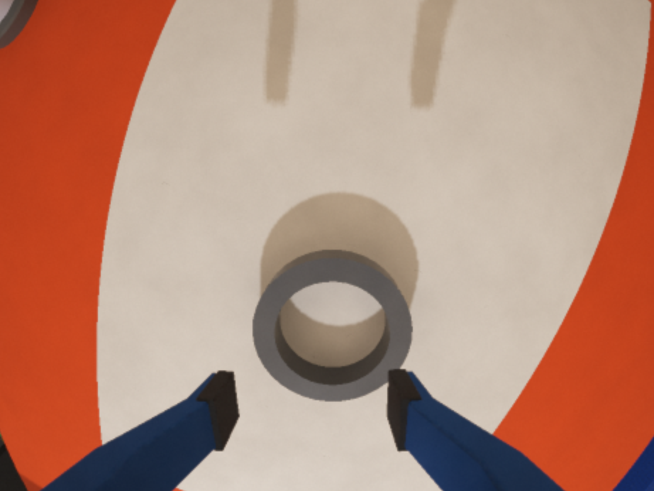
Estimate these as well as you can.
nearest to cam (point (646, 430)|point (217, 27)) - point (217, 27)
point (539, 125) depth from viewpoint - 20.5 cm
point (95, 117) distance from lens - 21.1 cm
camera depth of point (26, 125) - 21.1 cm
camera-to-point (572, 344) distance - 23.9 cm
